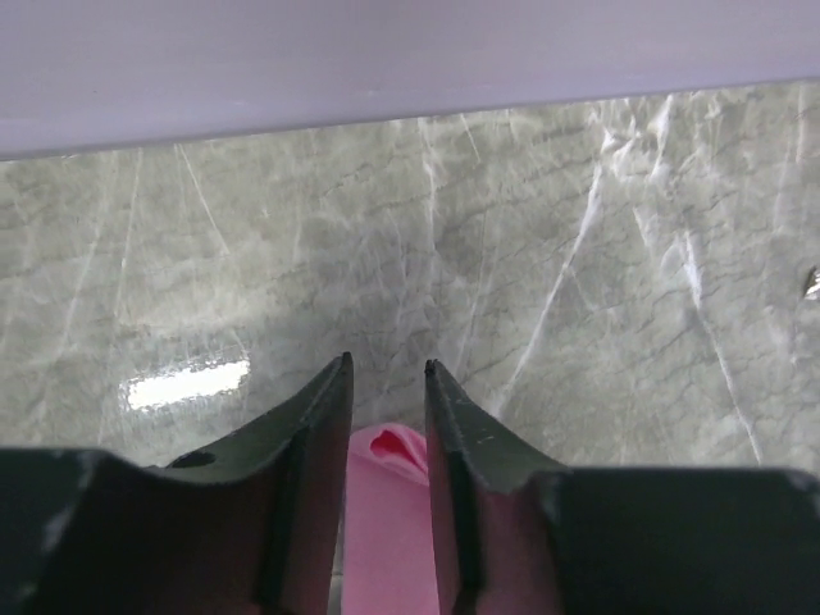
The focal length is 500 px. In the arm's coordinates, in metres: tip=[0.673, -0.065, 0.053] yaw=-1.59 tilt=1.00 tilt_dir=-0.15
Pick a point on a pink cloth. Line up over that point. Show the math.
Pink cloth: pixel (388, 528)
Going straight down, the gripper lands at: (375, 369)
Error right in the picture ≈ 0.006 m
Error up in the picture ≈ -0.056 m
Picture right, in the arm's axes = (cos(yaw), sin(yaw)) = (cos(-1.59), sin(-1.59)) = (-0.019, -1.000)
Picture up, in the arm's axes = (-sin(yaw), cos(yaw)) = (1.000, -0.019)
Move = error right · picture right + error up · picture up = 0.006 · (-0.019, -1.000) + (-0.056) · (1.000, -0.019) = (-0.056, -0.005) m
Target = tip + move = (0.673, -0.065) + (-0.056, -0.005) = (0.617, -0.070) m
Distance to move = √((-0.056)² + (-0.005)²) = 0.056 m
Already lined up (within 0.02 m)? 0.056 ≥ 0.02, so no
